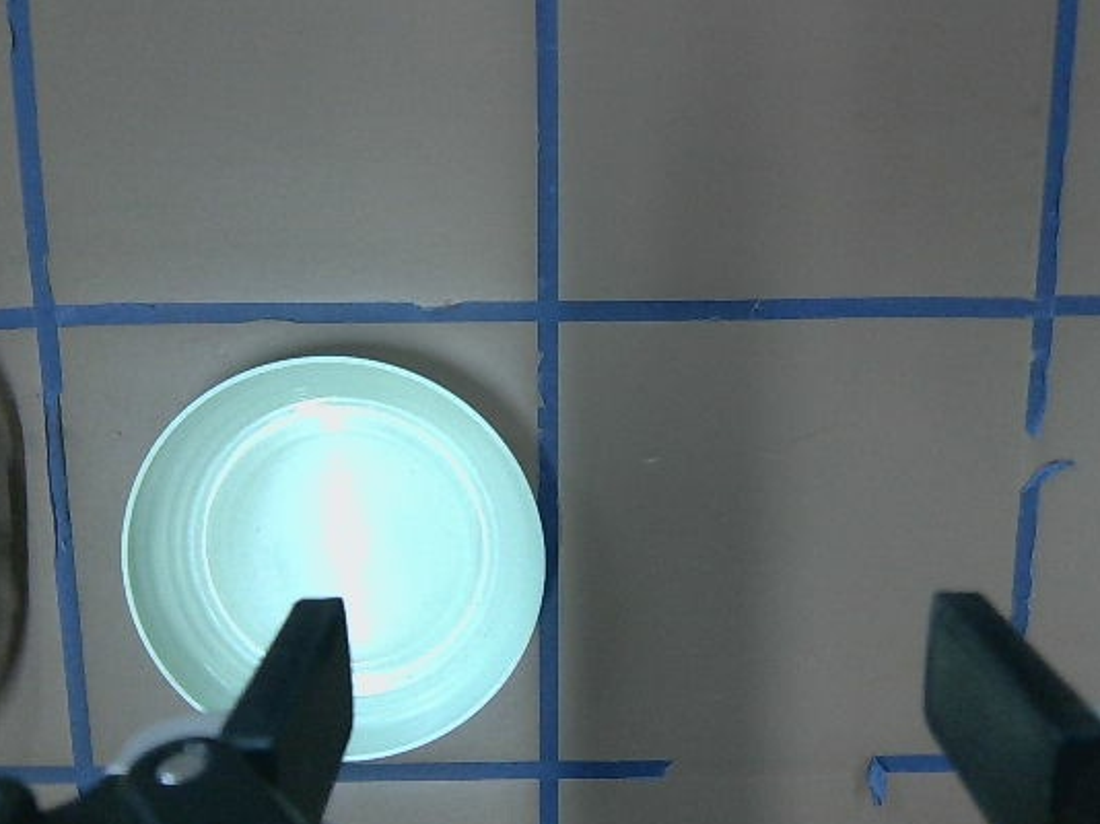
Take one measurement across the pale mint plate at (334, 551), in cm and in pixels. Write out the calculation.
Actual span ≈ 19.8 cm
Opposite edges: (131, 483), (536, 618)
Apparent span = √((536 - 131)² + (618 - 483)²) = 427 px
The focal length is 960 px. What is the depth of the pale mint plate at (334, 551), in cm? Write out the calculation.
Distance from the camera = focal length × actual span / apparent span = 960 × 19.8 / 427 = 44.5 cm
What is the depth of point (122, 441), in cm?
46.6
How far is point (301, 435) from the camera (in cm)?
46.0
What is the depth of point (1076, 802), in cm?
9.9
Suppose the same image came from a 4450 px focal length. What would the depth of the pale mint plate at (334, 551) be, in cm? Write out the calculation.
Distance from the camera = focal length × actual span / apparent span = 4450 × 19.8 / 427 = 206.3 cm
